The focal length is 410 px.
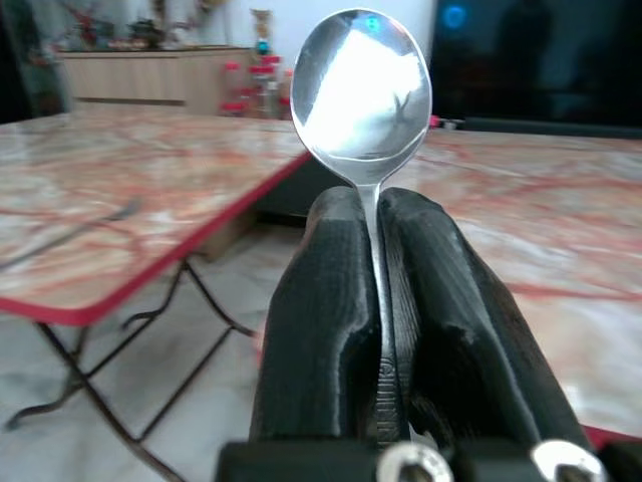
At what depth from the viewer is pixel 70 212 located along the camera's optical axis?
0.485m

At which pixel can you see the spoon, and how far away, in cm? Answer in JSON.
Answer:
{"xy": [361, 84], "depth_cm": 11.0}

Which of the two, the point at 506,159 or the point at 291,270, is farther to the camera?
the point at 506,159

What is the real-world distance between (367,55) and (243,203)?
450 millimetres

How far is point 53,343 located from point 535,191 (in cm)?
86.5

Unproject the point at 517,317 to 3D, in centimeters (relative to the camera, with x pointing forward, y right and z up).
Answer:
(6.4, 3.0, -1.3)

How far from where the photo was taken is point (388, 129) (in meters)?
0.111

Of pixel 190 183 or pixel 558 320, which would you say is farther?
pixel 190 183

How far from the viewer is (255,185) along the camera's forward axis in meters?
0.587

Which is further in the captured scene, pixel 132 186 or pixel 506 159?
pixel 506 159

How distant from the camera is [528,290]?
1.137 ft

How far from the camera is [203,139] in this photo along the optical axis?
2.896 ft

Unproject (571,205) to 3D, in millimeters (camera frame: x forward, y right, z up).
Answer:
(533, 324, 39)

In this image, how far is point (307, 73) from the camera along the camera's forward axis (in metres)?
0.111

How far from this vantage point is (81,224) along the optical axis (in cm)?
45.7

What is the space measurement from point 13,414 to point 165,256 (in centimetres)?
92.4

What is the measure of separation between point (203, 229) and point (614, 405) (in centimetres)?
39.2

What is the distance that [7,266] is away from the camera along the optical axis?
1.221 feet
